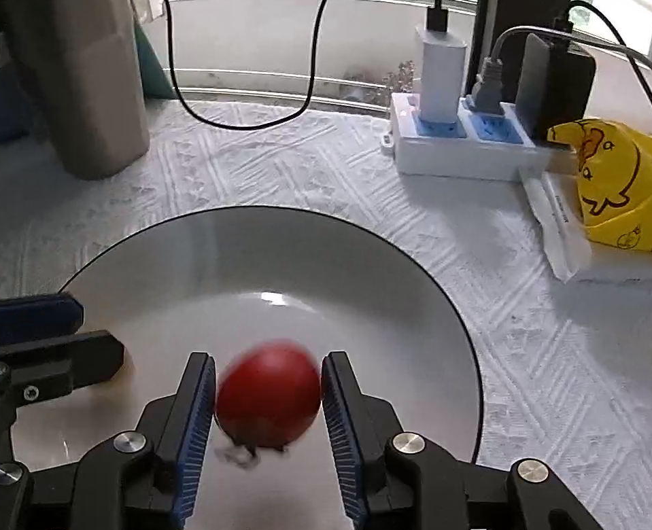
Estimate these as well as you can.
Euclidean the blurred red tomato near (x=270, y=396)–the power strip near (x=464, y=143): 20.9 centimetres.
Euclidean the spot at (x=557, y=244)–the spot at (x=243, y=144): 21.8 centimetres.
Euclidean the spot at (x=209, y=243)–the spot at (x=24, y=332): 9.6 centimetres.
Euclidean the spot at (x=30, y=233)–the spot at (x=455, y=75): 29.3 centimetres.
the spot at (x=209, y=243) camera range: 19.5 centimetres.
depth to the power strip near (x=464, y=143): 25.0 centimetres.
